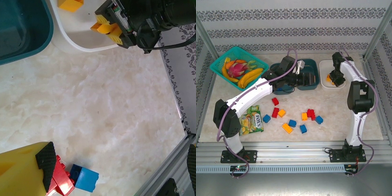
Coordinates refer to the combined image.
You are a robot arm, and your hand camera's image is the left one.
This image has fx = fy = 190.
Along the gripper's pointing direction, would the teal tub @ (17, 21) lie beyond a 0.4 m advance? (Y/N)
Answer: N
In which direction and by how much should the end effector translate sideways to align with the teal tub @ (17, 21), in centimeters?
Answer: 16.8 to the left
